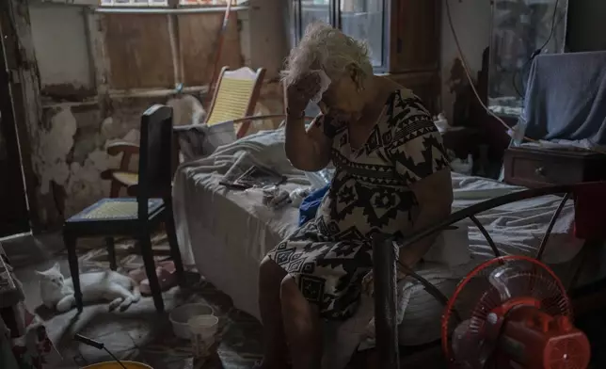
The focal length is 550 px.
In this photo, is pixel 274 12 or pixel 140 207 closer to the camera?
pixel 140 207

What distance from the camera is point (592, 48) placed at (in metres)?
2.72

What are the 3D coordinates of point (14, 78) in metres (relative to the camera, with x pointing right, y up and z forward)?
(-1.84, 0.67, 3.51)

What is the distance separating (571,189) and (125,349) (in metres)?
1.68

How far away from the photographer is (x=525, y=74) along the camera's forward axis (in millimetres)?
3012

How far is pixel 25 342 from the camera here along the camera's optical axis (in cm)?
131

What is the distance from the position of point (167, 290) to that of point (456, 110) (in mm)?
2146

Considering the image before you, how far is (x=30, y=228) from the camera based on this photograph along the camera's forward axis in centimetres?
376

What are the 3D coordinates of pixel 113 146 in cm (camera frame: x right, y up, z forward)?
(-120, 24, 347)

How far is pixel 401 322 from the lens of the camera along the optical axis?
1346 millimetres

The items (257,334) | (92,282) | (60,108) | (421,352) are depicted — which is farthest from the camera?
(60,108)

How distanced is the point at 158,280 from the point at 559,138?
6.64 feet

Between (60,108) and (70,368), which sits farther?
(60,108)

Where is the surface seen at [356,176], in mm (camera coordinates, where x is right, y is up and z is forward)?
(147, 22, 1521)

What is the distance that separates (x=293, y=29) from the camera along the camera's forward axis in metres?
4.11

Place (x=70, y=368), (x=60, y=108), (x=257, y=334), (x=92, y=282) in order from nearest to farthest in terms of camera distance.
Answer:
(x=70, y=368) → (x=257, y=334) → (x=92, y=282) → (x=60, y=108)

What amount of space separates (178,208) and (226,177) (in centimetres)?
47

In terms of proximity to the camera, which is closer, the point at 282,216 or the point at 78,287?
the point at 282,216

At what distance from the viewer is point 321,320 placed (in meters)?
1.42

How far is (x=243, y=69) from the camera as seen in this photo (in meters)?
3.64

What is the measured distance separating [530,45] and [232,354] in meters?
2.25

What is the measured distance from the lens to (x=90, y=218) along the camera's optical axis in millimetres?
2416

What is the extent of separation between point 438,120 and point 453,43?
57 cm
